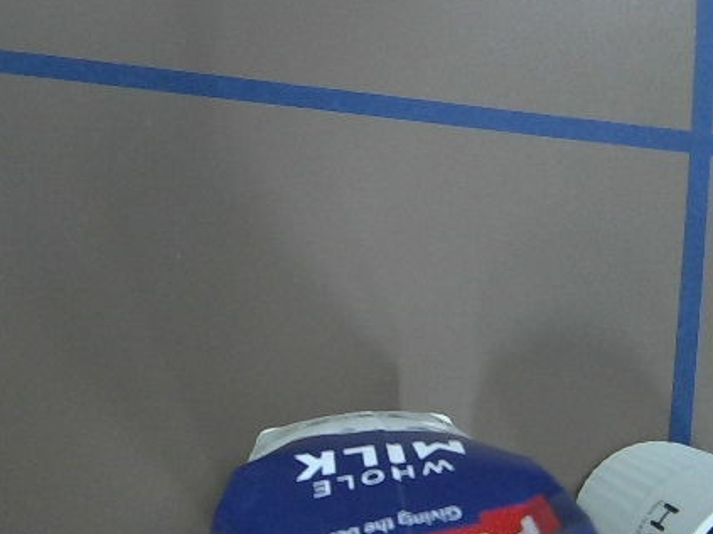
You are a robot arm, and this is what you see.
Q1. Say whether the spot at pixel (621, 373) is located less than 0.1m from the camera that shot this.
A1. nope

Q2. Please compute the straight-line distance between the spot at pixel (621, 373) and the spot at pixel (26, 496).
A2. ~0.255m

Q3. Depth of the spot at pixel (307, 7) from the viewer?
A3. ~0.337m

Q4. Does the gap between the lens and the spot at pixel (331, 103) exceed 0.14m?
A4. yep

